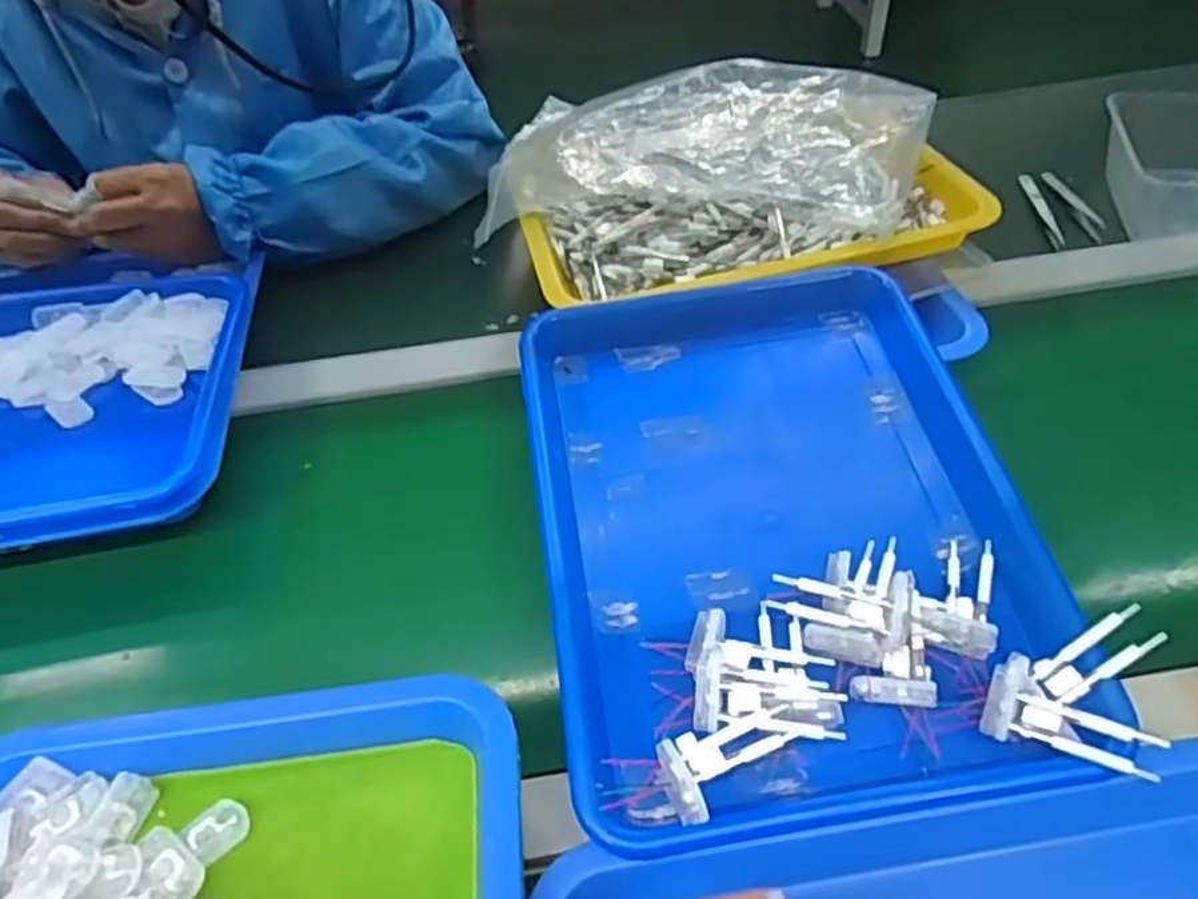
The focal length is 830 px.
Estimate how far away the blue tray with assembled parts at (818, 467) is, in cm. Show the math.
Endpoints: (775, 278), (858, 821)
Real size: about 30.6 cm
Size in pixels = sqrt((858 - 775)^2 + (821 - 278)^2) = 549 px
Depth = focal length * real size / size in pixels = 830 * 30.6 / 549 = 46.3 cm
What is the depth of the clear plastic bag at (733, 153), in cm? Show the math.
Endpoints: (501, 156), (925, 136)
Real size: about 34.3 cm
Size in pixels = sqrt((925 - 501)^2 + (156 - 136)^2) = 424 px
Depth = focal length * real size / size in pixels = 830 * 34.3 / 424 = 67.1 cm
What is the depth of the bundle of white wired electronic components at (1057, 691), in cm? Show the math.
Endpoints: (989, 737), (1161, 738)
Real size: about 7.7 cm
Size in pixels = sqrt((1161 - 989)^2 + (738 - 737)^2) = 172 px
Depth = focal length * real size / size in pixels = 830 * 7.7 / 172 = 37.2 cm
